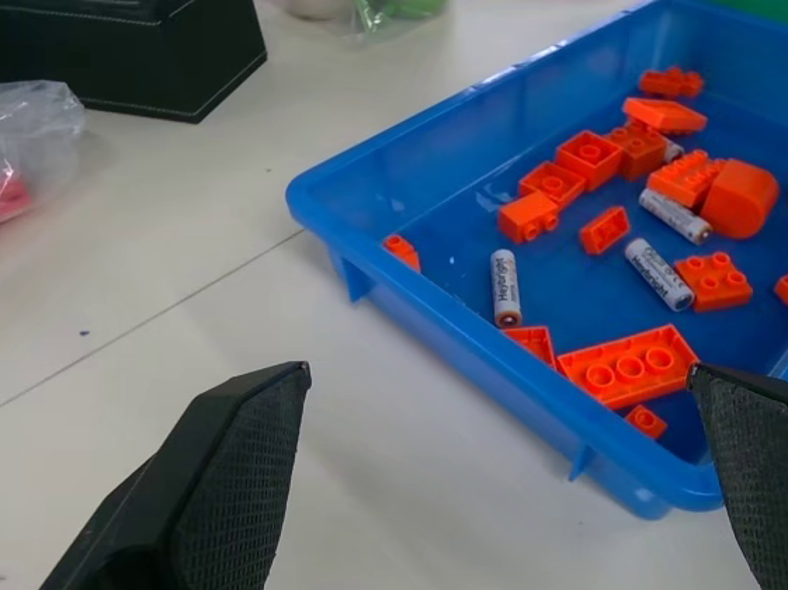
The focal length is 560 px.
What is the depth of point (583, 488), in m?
0.221
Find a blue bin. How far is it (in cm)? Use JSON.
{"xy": [429, 181], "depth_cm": 31.5}
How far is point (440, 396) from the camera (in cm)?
25.1
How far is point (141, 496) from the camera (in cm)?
6.1
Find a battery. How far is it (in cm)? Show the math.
Pixel: (669, 287)
Opposite edges: (631, 242), (687, 306)
Span in pixels = √((687 - 631)² + (306 - 242)²) = 85 px
Real span ≈ 4.5 cm
Distance = focal length · real span / span in pixels = 560 · 4.5 / 85 = 29.6 cm
